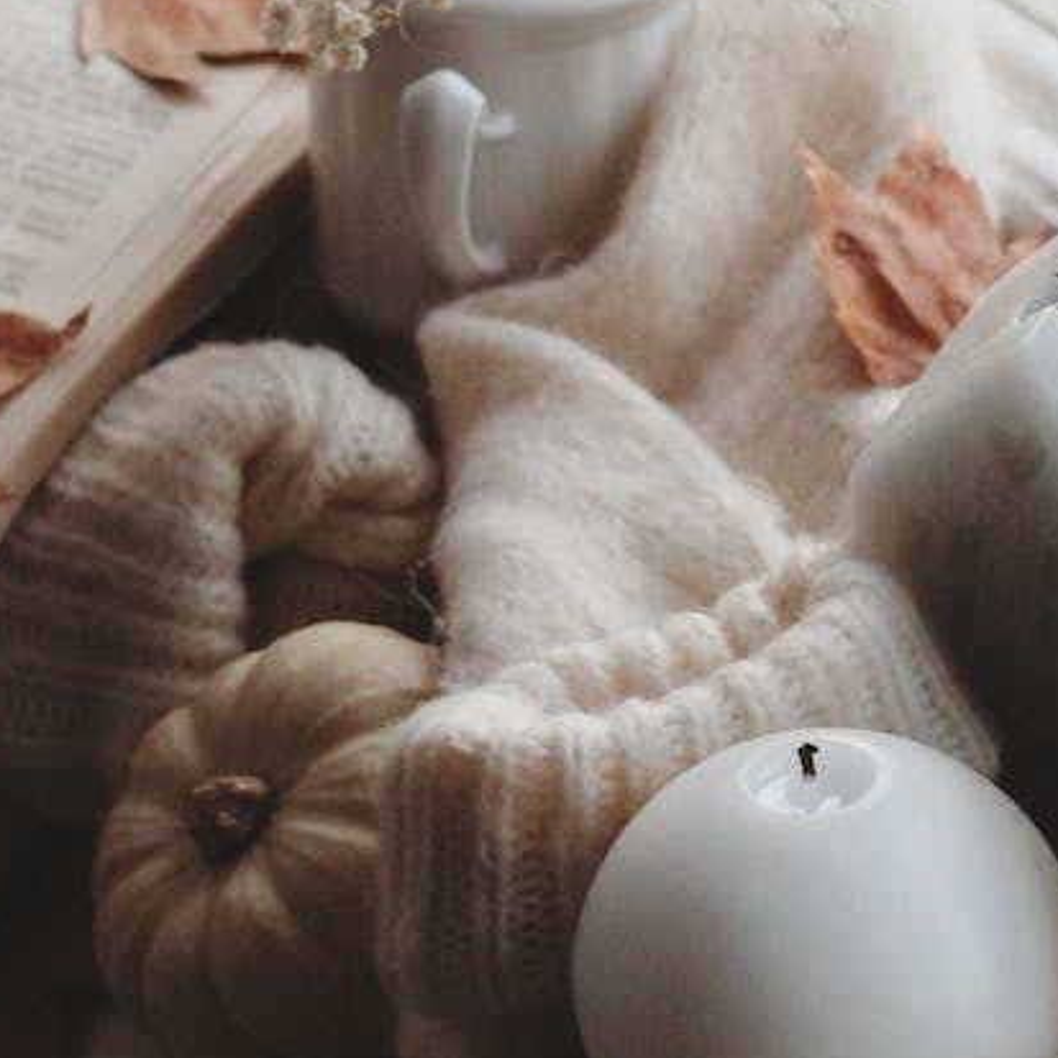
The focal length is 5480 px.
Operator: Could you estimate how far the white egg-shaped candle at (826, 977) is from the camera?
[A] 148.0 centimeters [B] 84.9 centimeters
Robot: [B] 84.9 centimeters
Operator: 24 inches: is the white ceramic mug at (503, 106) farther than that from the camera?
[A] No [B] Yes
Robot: [B] Yes
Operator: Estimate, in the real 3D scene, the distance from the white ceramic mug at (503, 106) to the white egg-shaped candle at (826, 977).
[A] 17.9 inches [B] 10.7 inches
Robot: [B] 10.7 inches
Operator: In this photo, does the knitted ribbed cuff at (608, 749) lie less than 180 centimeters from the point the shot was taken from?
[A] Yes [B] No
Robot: [A] Yes
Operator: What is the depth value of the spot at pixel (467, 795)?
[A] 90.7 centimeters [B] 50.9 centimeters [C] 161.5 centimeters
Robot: [A] 90.7 centimeters
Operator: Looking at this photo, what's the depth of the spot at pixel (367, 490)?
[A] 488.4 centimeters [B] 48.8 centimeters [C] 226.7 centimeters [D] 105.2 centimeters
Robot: [D] 105.2 centimeters
